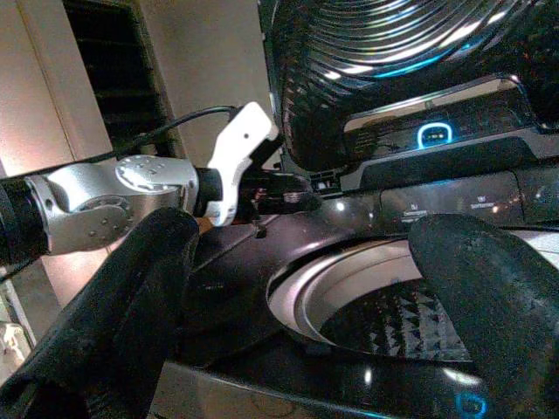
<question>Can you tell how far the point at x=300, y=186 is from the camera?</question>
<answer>392 millimeters</answer>
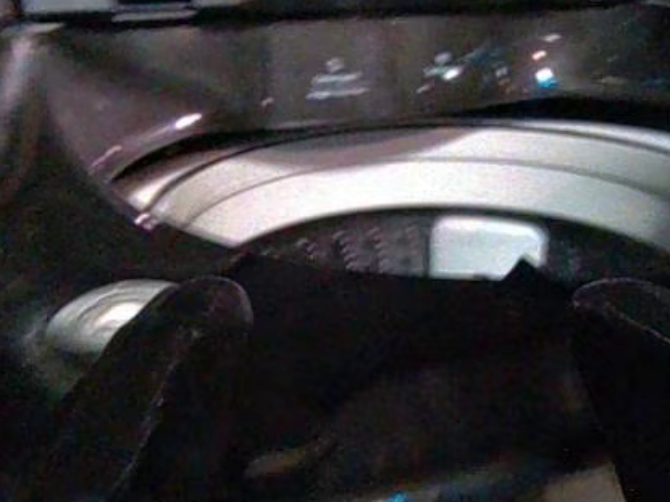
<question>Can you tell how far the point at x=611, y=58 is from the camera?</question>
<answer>558 millimeters</answer>
